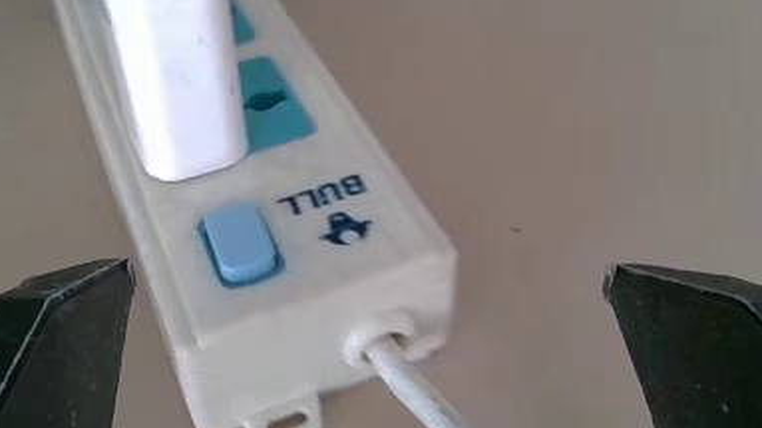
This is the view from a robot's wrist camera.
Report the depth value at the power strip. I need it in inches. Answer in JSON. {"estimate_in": 6.5}
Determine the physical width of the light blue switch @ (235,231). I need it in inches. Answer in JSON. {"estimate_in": 0.5}
